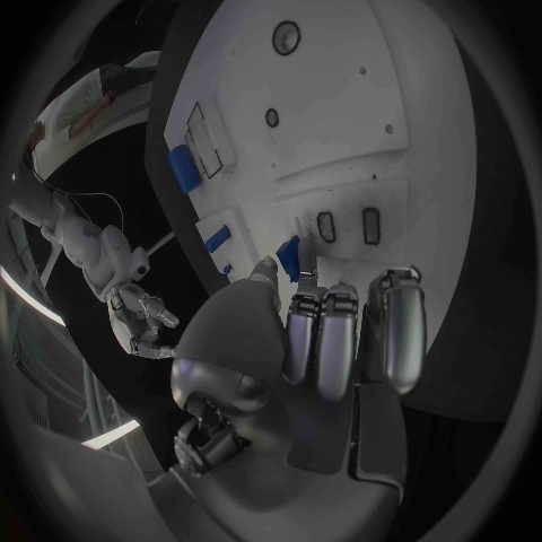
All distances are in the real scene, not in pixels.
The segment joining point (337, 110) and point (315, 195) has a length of 0.057 meters.
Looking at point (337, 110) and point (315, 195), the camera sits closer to point (337, 110).
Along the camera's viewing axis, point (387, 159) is 0.075 meters out.
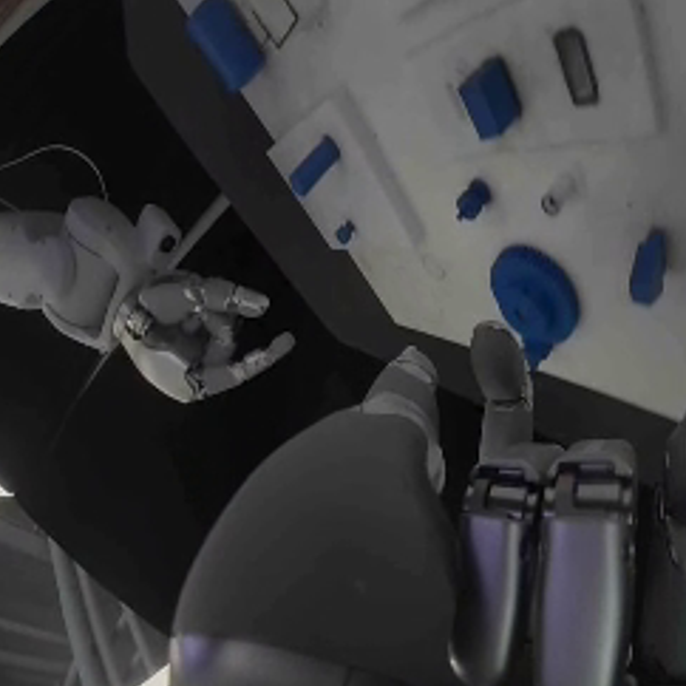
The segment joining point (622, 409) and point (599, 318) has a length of 0.080 meters.
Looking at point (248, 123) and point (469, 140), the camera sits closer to point (469, 140).
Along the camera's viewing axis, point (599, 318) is 0.203 meters out.
